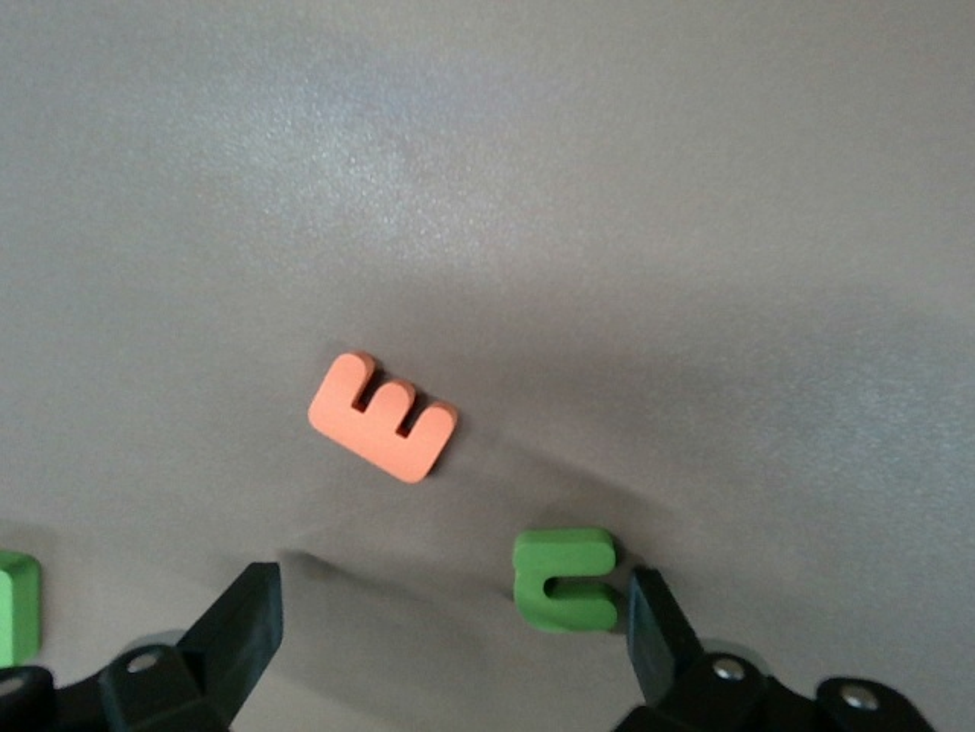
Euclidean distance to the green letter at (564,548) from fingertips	4.3cm.
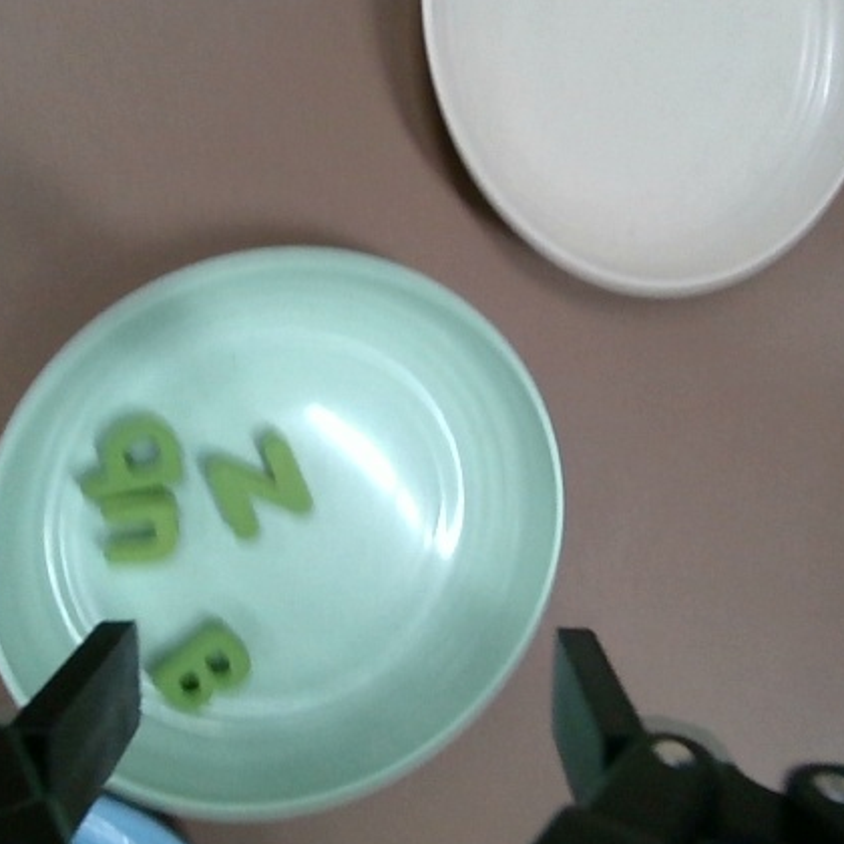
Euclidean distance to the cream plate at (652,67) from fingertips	24.9cm.
